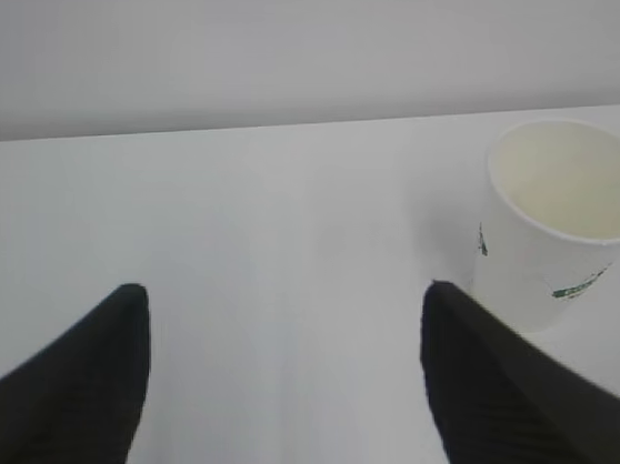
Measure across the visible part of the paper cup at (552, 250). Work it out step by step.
True size ≈ 12.6 cm
Edges: (544, 326), (568, 120)
Apparent size = √((568 − 544)² + (326 − 120)²) = 207 px
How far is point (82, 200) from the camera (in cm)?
45.2
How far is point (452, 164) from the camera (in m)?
0.451
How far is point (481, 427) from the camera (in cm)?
8.9
